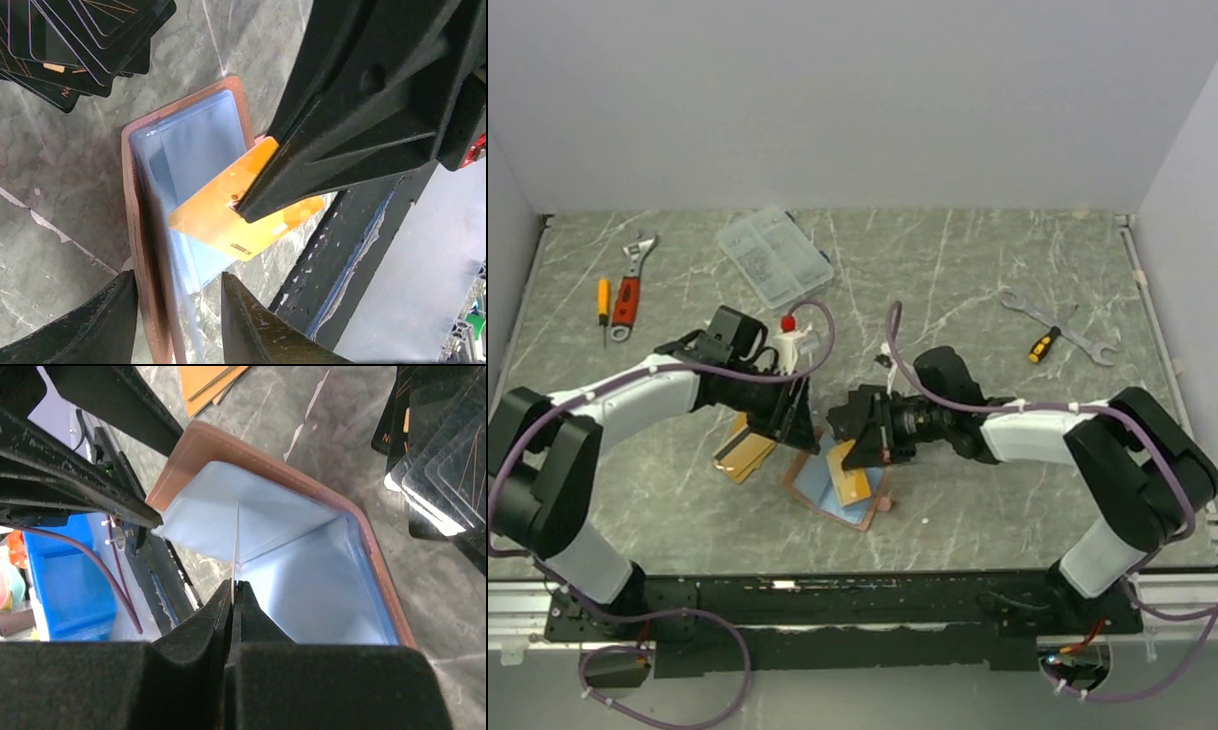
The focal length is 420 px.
Operator: Tool tip moves 6 cm along its heading. Still short of the card holder seen at [193, 153] afterwards?
(A) No
(B) Yes
Robot: B
Operator: Range to the orange credit card seen at [222, 224]?
(A) 18.6 cm
(B) 11.3 cm
(C) 30.8 cm
(D) 50.8 cm
Robot: A
Operator: what sideways move puts the gripper in line with the card holder seen at [193, 153]?
Robot: Right: 0.4 cm
